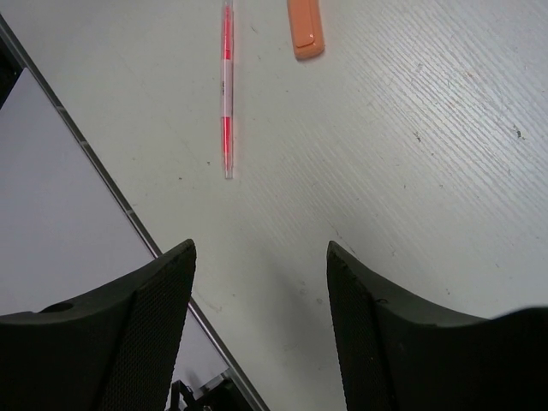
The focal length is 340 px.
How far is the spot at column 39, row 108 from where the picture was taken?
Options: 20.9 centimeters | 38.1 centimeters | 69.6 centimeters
38.1 centimeters

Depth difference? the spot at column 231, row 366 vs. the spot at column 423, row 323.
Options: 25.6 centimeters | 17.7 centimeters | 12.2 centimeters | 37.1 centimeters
25.6 centimeters

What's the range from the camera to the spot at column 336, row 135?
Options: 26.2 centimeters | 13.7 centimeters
26.2 centimeters

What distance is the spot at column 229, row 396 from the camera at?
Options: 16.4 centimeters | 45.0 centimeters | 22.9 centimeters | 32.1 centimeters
32.1 centimeters

